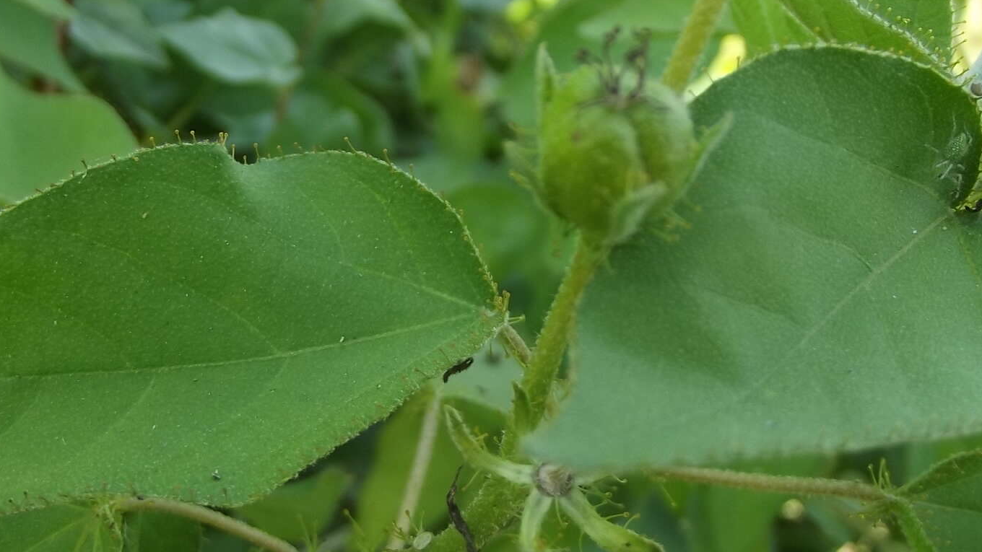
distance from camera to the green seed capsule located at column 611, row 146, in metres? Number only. 0.11
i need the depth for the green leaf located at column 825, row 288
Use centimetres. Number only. 11
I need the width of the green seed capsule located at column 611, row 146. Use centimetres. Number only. 1
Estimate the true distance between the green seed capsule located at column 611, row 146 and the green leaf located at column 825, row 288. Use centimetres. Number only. 2
